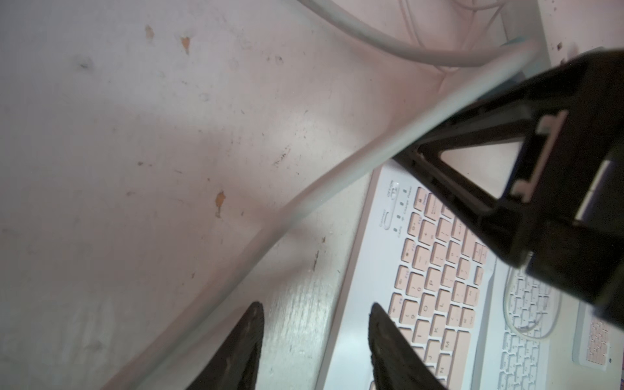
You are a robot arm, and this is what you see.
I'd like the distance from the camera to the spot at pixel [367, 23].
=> The camera is 13.1cm from the spot at pixel [367, 23].
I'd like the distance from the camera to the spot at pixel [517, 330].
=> The camera is 21.1cm from the spot at pixel [517, 330].
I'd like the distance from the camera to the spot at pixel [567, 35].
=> The camera is 21.0cm from the spot at pixel [567, 35].
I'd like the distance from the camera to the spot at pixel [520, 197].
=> The camera is 8.5cm from the spot at pixel [520, 197].
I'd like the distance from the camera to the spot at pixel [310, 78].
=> The camera is 11.4cm from the spot at pixel [310, 78].
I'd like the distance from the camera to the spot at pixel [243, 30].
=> The camera is 9.9cm from the spot at pixel [243, 30].
